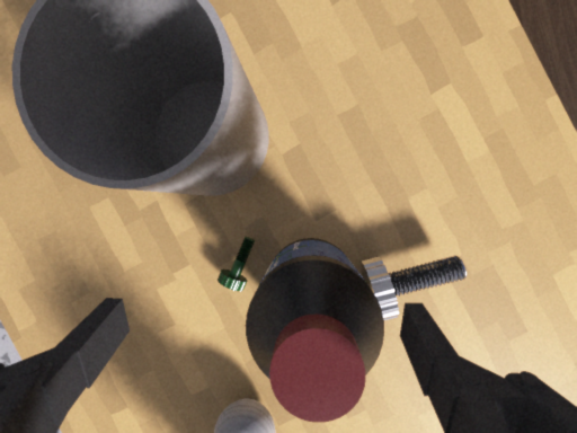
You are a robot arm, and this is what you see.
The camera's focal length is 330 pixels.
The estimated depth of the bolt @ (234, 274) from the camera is 21 cm.
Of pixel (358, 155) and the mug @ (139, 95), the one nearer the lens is the mug @ (139, 95).
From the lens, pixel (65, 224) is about 23 cm away.
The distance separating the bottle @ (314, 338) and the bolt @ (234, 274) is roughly 12 cm.
